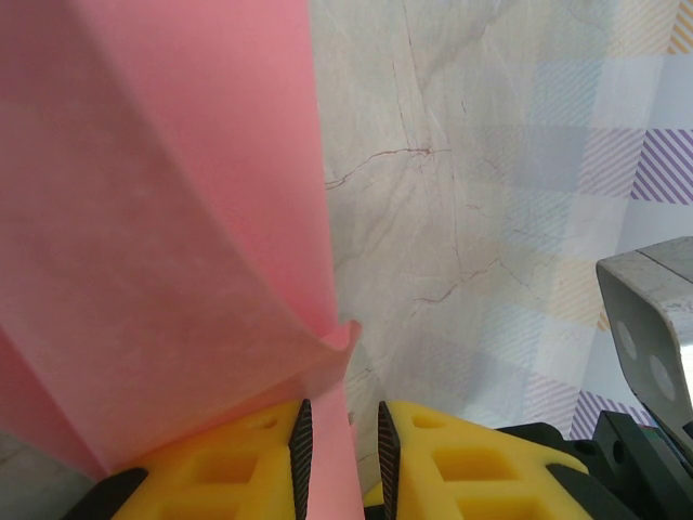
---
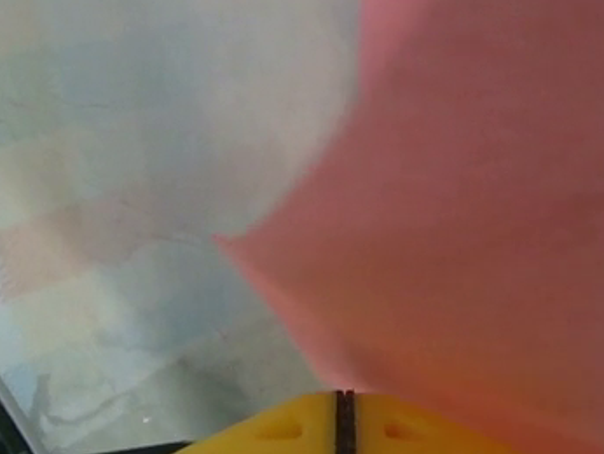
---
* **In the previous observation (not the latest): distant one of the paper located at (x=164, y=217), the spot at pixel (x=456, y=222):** the spot at pixel (x=456, y=222)
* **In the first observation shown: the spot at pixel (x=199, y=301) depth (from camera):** 6.9 centimetres
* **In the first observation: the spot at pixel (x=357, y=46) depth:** 8.7 centimetres
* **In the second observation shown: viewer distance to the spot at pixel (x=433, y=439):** 7.7 centimetres
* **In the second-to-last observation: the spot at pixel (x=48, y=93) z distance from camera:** 4.9 centimetres
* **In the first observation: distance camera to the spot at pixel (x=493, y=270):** 18.0 centimetres
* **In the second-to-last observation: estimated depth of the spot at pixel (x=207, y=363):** 7.3 centimetres
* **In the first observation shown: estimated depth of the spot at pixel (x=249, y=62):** 6.9 centimetres
